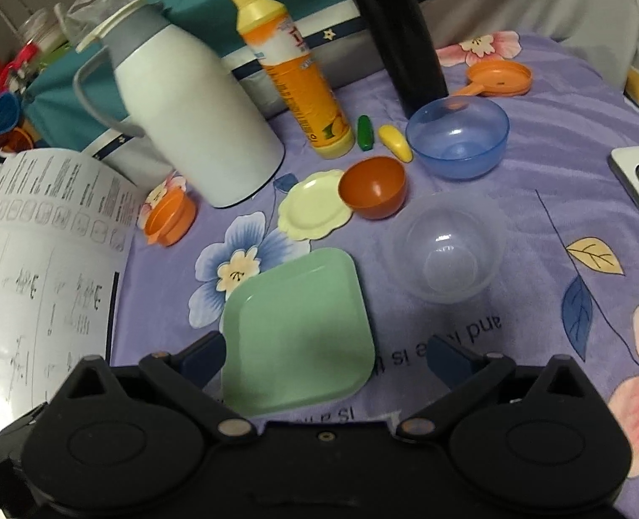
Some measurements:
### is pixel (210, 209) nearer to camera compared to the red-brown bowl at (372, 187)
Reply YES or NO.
NO

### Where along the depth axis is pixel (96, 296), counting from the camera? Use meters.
0.423 m

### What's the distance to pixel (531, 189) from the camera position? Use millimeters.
230 mm

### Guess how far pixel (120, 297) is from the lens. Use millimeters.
432 mm

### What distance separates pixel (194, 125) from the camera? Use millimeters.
330 mm

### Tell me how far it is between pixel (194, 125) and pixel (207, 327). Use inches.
9.4 in

